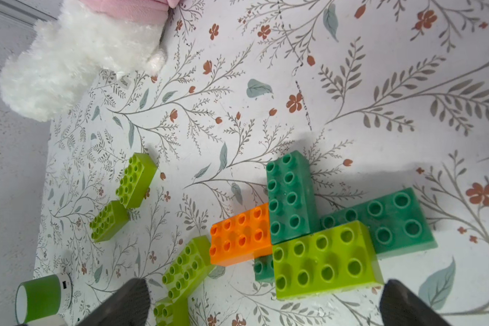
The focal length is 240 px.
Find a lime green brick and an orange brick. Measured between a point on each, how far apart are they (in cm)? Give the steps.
Lime green brick: pixel (327, 261), depth: about 14.7 cm
Orange brick: pixel (239, 234), depth: about 19.9 cm
Offset across the image: about 5.8 cm
Depth offset = 19.9 - 14.7 = 5.2 cm
Distance = sqrt(offset across the image^2 + depth offset^2) = sqrt(5.8^2 + 5.2^2) = 7.8 cm
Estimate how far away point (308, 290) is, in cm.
14.6
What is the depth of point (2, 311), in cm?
54.2
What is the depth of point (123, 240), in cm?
35.6
